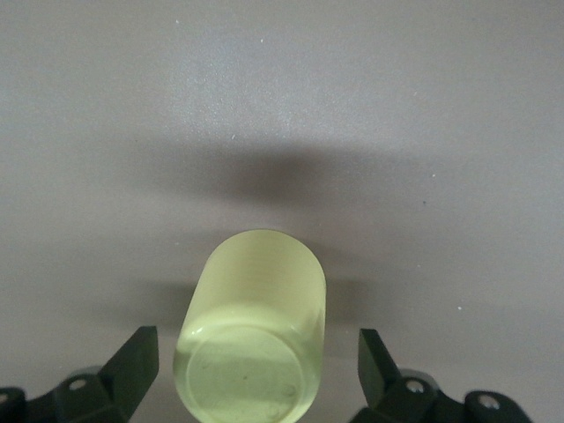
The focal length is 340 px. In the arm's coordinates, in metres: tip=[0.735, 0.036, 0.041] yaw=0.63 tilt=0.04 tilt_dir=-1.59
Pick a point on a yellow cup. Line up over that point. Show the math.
Yellow cup: pixel (249, 347)
Spot straight below the gripper: (261, 336)
Error right in the image ≈ -0.001 m
Error up in the image ≈ 0.018 m (measured parallel to the ground, though from here the point appears below the landing spot)
Image right, in the arm's axes = (cos(yaw), sin(yaw)) = (cos(0.63), sin(0.63)) = (0.808, 0.589)
Image up, in the arm's axes = (-sin(yaw), cos(yaw)) = (-0.589, 0.808)
Move = error right × image right + error up × image up = -0.001 × (0.808, 0.589) + 0.018 × (-0.589, 0.808) = (-0.011, 0.014) m
Goal = tip + move = (0.735, 0.036) + (-0.011, 0.014) = (0.724, 0.050) m
Distance to move = √((-0.011)² + 0.014²) = 0.018 m
Lined up before the move (within 0.02 m)? 0.018 < 0.02, so yes
